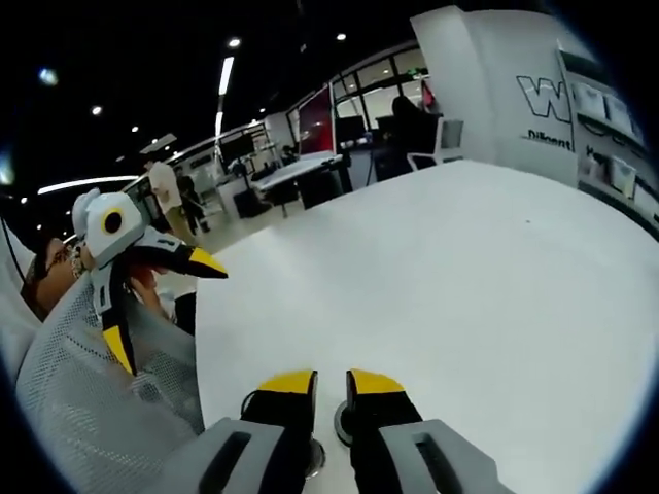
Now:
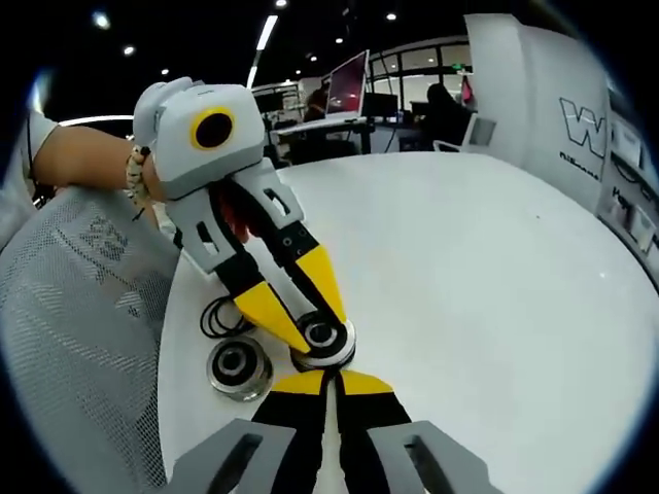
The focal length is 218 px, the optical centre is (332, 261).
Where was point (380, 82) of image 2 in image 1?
[343, 105]
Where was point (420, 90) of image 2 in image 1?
[383, 104]
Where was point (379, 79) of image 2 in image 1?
[341, 102]
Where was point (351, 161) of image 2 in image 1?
[334, 204]
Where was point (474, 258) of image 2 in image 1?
[474, 295]
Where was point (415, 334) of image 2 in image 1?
[434, 388]
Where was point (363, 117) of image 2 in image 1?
[339, 155]
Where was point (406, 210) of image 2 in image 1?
[401, 256]
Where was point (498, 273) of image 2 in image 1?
[499, 303]
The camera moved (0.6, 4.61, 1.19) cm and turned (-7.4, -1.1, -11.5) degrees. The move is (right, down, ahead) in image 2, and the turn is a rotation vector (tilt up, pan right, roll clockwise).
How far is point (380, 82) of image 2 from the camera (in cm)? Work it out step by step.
In image 1: (343, 105)
Lens distortion: too large to triangulate
Depth by eye ≈ 287.2 cm
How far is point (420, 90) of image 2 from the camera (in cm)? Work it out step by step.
In image 1: (383, 104)
Lens distortion: too large to triangulate
Depth by eye ≈ 233.7 cm
